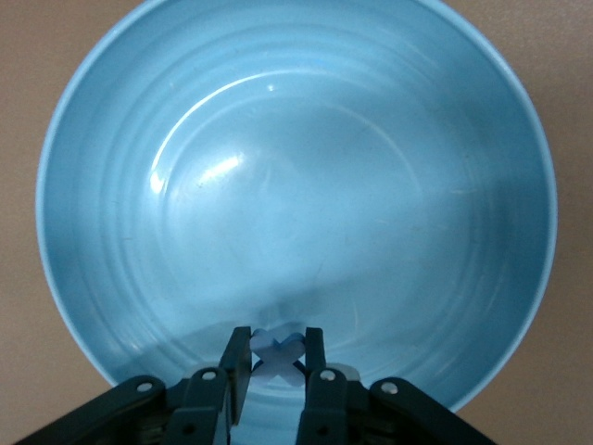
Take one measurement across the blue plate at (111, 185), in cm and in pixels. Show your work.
Actual size ≈ 19.4 cm
Opposite edges: (38, 173), (556, 214)
Size in pixels = √((556 − 38)² + (214 − 173)²) = 520 px
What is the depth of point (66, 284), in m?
0.150
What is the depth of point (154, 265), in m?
0.166
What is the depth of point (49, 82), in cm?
15.4
